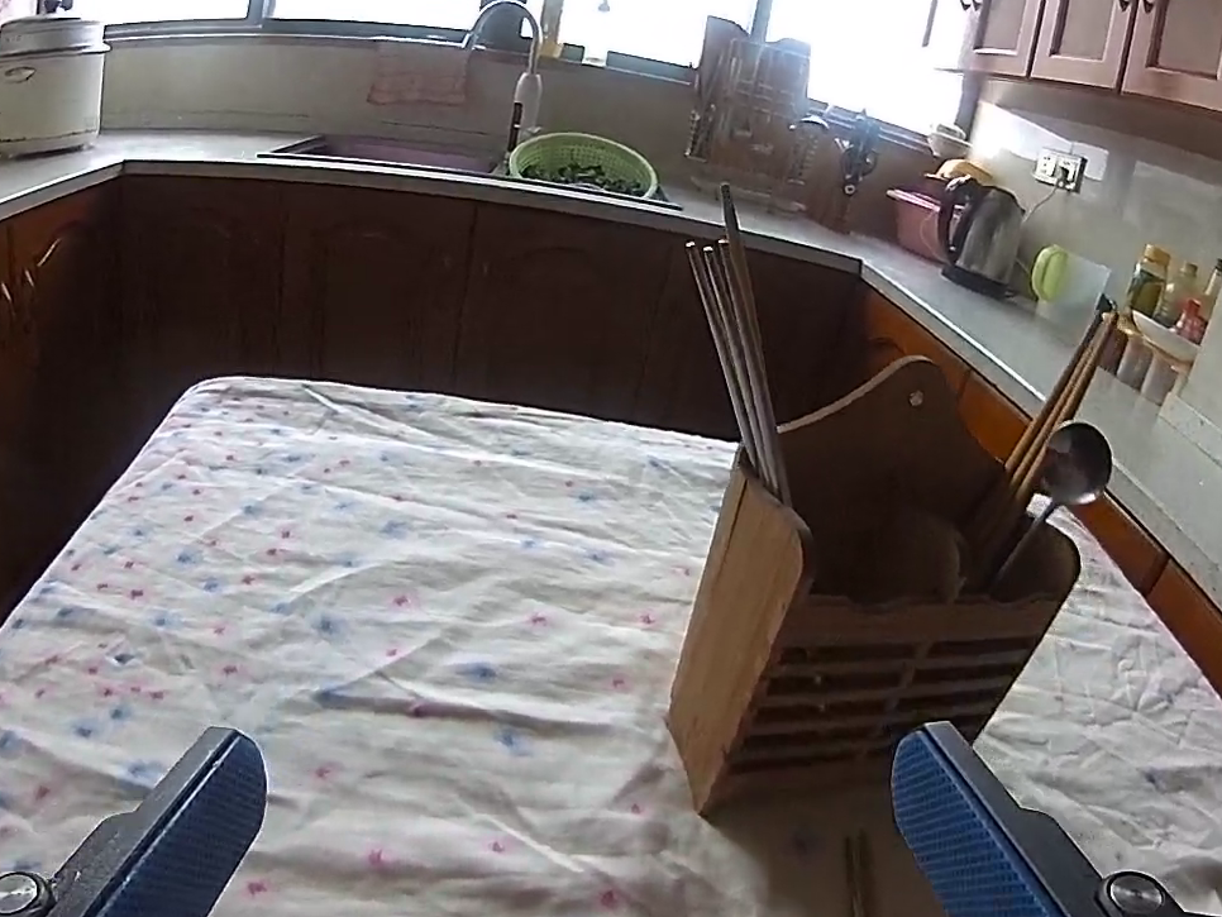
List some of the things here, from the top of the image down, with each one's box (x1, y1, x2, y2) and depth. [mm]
1. green basket: [509, 133, 658, 199], 1549 mm
2. electric kettle: [941, 175, 1025, 297], 1355 mm
3. chopstick: [720, 183, 792, 506], 255 mm
4. seasoning bottle: [1126, 244, 1170, 315], 1095 mm
5. seasoning bottle: [1147, 261, 1200, 326], 1029 mm
6. wooden utensil holder: [668, 358, 1079, 813], 261 mm
7. metal ladle: [991, 421, 1112, 584], 286 mm

